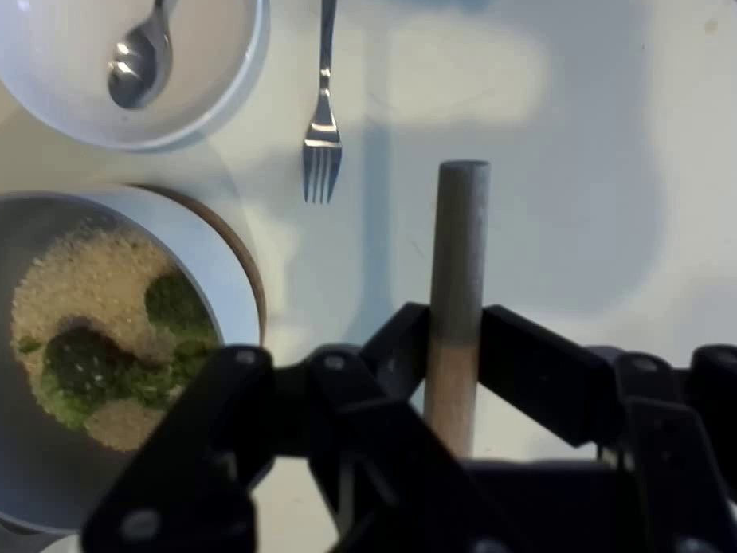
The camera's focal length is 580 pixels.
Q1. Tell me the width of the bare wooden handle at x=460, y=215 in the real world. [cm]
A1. 1.3 cm

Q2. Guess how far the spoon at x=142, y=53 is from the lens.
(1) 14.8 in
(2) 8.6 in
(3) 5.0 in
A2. (1)

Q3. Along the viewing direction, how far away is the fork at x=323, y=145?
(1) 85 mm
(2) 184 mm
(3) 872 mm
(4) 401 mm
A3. (4)

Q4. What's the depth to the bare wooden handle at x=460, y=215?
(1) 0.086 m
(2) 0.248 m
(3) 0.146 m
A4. (3)

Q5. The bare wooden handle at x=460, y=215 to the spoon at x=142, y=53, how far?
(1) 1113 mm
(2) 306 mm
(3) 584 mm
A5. (2)

